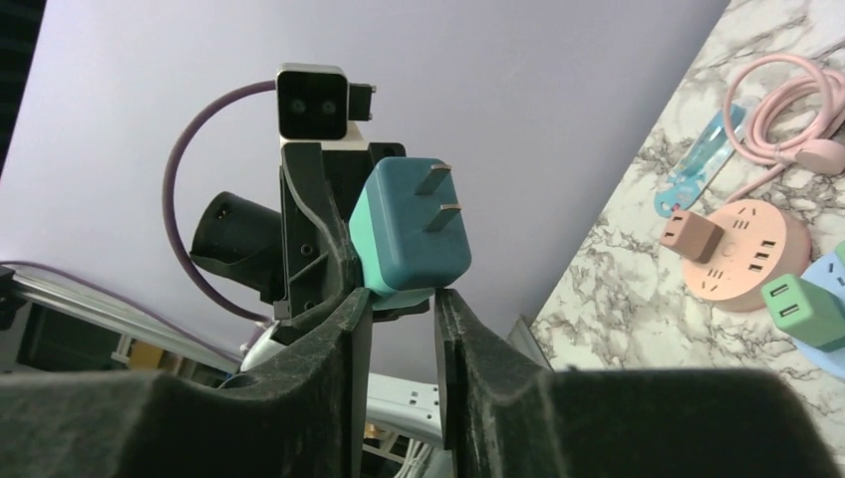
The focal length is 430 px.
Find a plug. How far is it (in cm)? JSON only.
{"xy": [409, 234], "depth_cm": 12.8}
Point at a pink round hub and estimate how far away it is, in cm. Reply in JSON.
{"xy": [741, 254], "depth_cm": 40.3}
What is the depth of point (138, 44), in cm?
65.6
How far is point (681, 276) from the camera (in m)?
0.499
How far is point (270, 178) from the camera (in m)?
0.723
